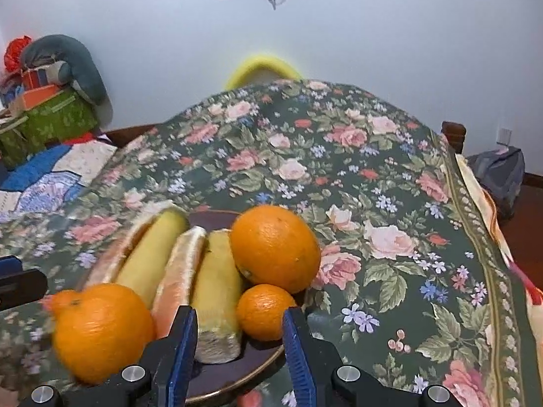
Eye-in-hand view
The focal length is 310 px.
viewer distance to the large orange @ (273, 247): 18.2 centimeters
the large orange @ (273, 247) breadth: 6.0 centimeters
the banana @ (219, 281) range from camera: 20.4 centimeters
